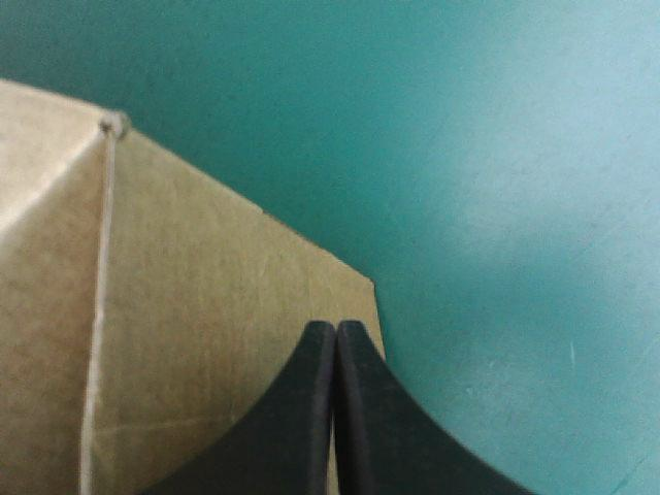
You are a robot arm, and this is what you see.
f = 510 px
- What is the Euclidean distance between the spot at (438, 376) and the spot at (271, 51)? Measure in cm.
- about 19.0 cm
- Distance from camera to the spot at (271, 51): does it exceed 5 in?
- yes
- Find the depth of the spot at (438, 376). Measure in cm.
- about 24.3 cm
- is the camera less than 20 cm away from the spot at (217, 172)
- no
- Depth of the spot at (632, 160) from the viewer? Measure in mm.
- about 214 mm
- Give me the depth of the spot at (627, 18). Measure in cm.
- about 21.6 cm
